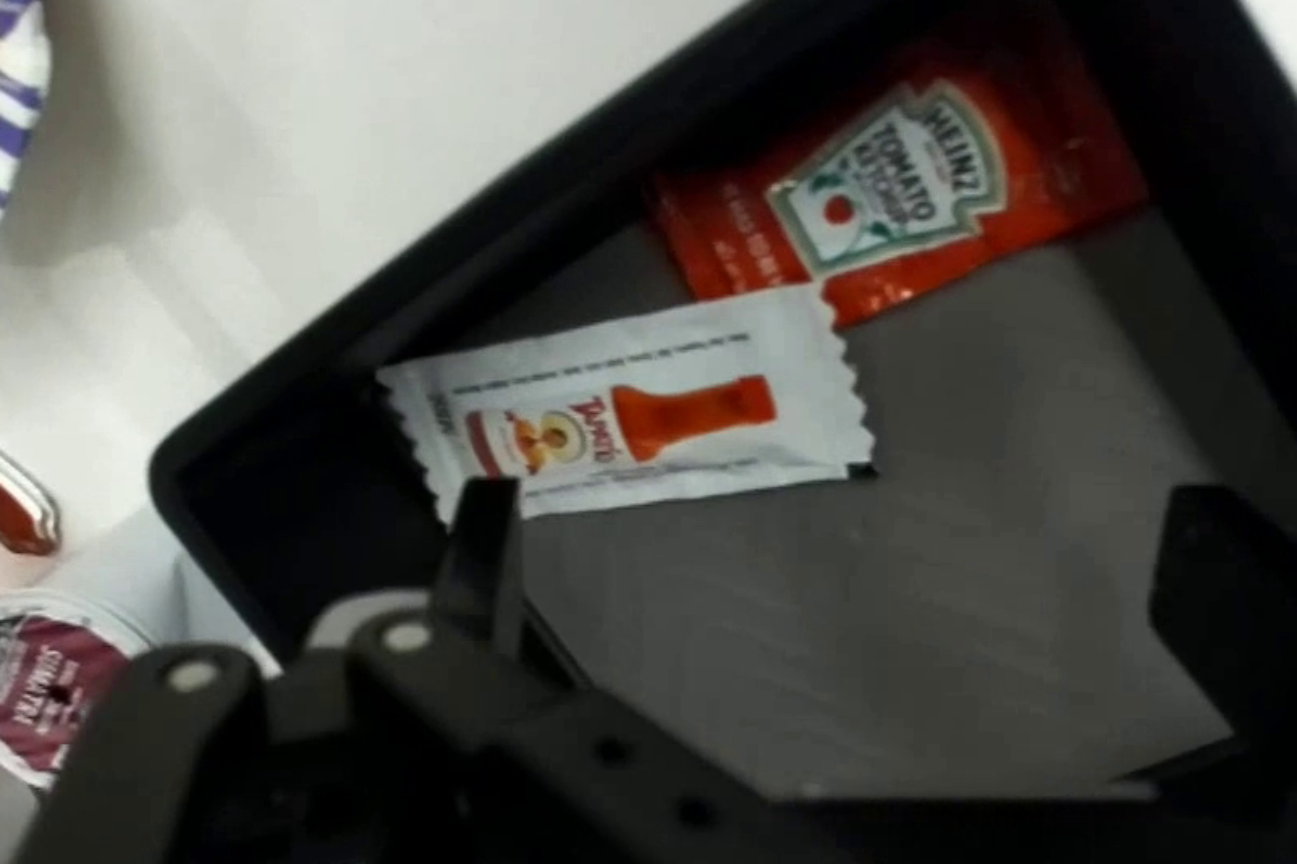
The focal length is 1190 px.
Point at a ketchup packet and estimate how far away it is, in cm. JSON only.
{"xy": [959, 162], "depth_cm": 18.4}
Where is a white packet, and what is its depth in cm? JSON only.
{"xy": [678, 405], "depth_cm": 21.1}
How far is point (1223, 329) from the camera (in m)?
0.190
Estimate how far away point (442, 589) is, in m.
0.128
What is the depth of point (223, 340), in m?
0.243
